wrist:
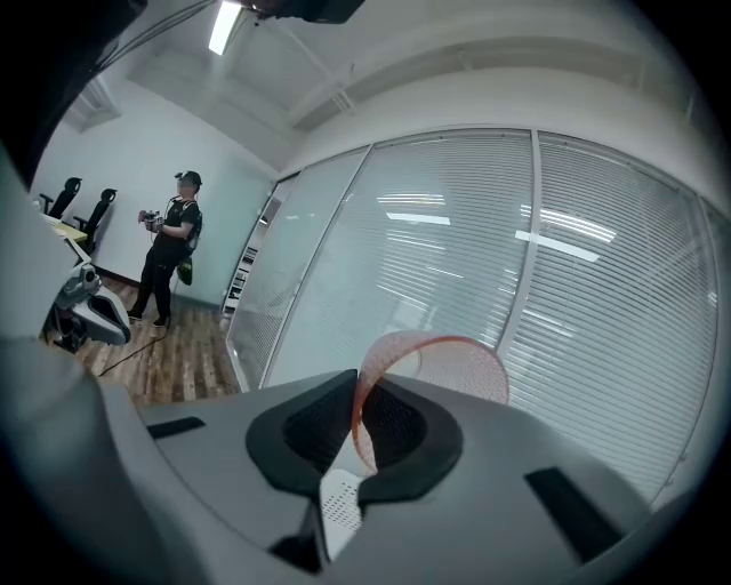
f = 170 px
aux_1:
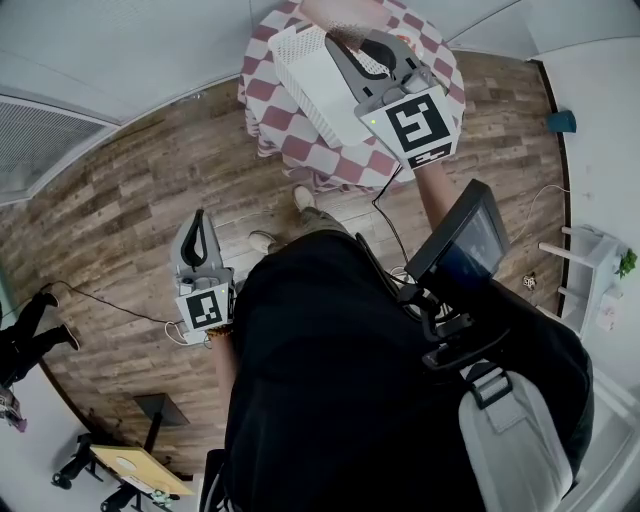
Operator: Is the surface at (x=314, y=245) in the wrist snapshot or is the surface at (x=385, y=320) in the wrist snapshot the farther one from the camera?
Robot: The surface at (x=314, y=245) in the wrist snapshot lies farther out.
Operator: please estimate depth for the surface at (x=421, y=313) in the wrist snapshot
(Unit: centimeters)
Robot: Close to 66.0 centimeters.
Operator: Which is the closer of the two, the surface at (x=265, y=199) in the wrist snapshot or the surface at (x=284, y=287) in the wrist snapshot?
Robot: It's the surface at (x=284, y=287) in the wrist snapshot.
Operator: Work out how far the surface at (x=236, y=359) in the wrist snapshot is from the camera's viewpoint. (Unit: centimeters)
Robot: Depth: 147.8 centimeters.
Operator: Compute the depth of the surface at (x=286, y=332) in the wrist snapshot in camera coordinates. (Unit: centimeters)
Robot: It's 111.1 centimeters away.
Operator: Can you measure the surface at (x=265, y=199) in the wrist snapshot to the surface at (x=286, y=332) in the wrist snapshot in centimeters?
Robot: I'd say 243.6 centimeters.
